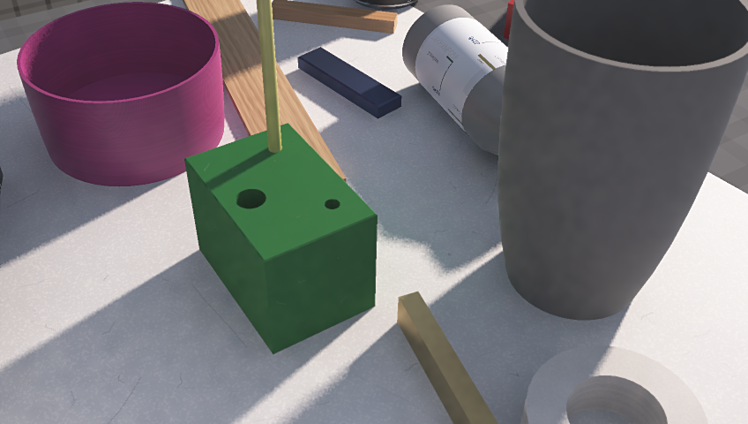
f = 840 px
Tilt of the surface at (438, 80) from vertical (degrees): 11
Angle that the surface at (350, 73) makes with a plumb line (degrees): 90
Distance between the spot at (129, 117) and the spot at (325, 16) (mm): 172
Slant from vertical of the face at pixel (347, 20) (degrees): 1
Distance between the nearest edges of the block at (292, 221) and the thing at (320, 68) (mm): 80
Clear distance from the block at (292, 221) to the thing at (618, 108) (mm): 48
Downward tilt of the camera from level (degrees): 41
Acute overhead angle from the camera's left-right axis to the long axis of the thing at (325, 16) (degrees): 12
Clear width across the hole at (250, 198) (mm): 11
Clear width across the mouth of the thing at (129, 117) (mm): 86
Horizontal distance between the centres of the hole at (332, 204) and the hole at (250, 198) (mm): 30
